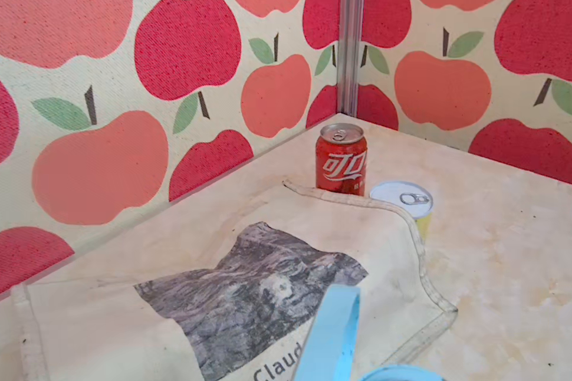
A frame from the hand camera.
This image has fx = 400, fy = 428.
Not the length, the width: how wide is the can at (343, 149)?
6.1 cm

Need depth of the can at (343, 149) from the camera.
47.5 cm

